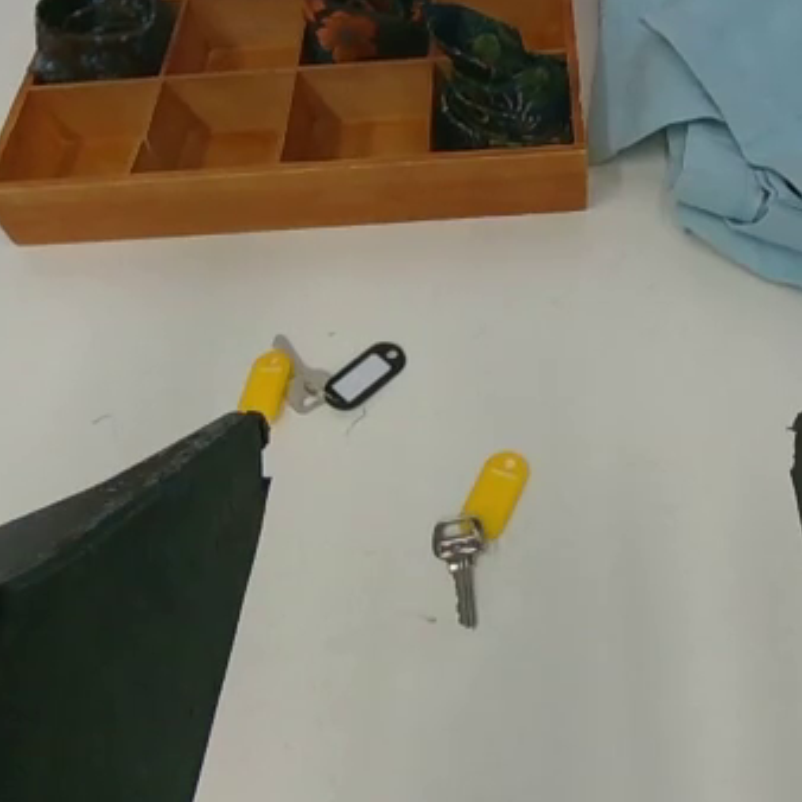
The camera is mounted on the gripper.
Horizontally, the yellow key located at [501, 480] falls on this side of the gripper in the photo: left
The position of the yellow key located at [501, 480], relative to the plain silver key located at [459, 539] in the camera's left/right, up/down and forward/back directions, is 19 millimetres right, 25 millimetres up and 16 millimetres forward.
